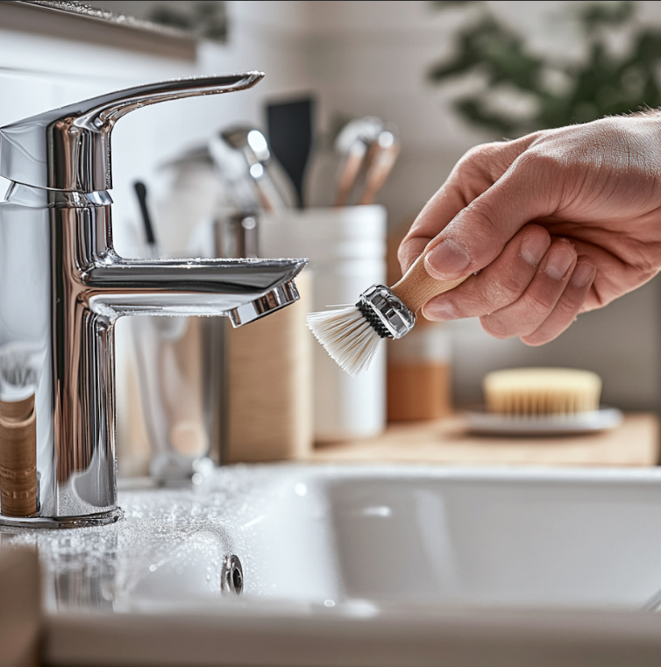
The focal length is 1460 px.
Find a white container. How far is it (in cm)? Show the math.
Location: (337, 284)
Endpoints: (325, 209), (355, 436)
Span in pixels = sqrt((355 - 325)**2 + (436 - 209)**2) = 229 px
Actual span ~ 17.8 cm
Distance from the camera = focal length * actual span / span in pixels = 1460 * 17.8 / 229 = 113.5 cm
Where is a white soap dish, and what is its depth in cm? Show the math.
Location: (543, 423)
Endpoints: (467, 425), (621, 420)
Span in pixels = sqrt((621 - 467)**2 + (425 - 420)**2) = 154 px
Actual span ~ 12.5 cm
Distance from the camera = focal length * actual span / span in pixels = 1460 * 12.5 / 154 = 118.5 cm
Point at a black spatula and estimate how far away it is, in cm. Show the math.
Location: (292, 138)
Endpoints: (288, 100), (299, 208)
Span in pixels = sqrt((299 - 288)**2 + (208 - 100)**2) = 109 px
Actual span ~ 8.5 cm
Distance from the camera = focal length * actual span / span in pixels = 1460 * 8.5 / 109 = 113.9 cm
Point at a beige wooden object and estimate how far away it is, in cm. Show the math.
Location: (271, 386)
Endpoints: (259, 461), (299, 275)
Span in pixels = sqrt((299 - 259)**2 + (461 - 275)**2) = 190 px
Actual span ~ 13.6 cm
Distance from the camera = focal length * actual span / span in pixels = 1460 * 13.6 / 190 = 104.5 cm
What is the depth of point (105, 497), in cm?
79.0
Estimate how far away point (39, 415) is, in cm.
77.8
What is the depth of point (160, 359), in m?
0.968
